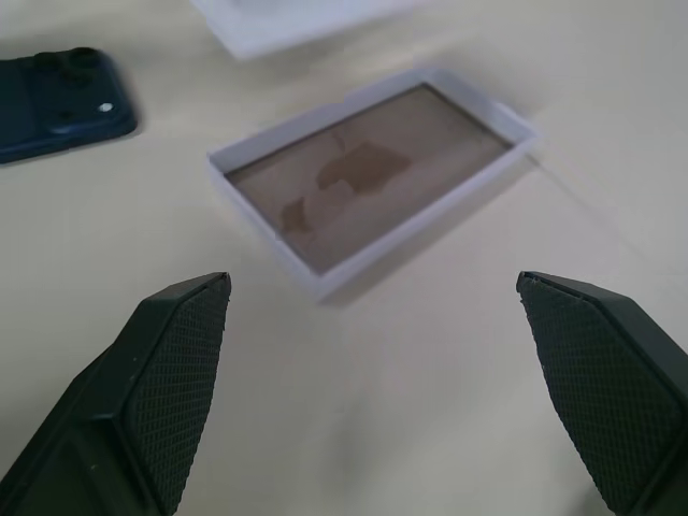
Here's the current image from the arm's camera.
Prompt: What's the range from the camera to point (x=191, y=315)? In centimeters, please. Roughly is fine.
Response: Its depth is about 8 cm.

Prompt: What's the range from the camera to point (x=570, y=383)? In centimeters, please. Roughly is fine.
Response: Its depth is about 8 cm.

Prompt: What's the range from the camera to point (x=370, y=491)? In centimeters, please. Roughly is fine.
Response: Its depth is about 14 cm.

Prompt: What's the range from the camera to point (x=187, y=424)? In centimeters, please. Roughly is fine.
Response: Its depth is about 7 cm.

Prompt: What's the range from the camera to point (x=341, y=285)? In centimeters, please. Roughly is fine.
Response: Its depth is about 19 cm.

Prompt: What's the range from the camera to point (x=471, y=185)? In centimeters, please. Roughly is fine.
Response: Its depth is about 23 cm.

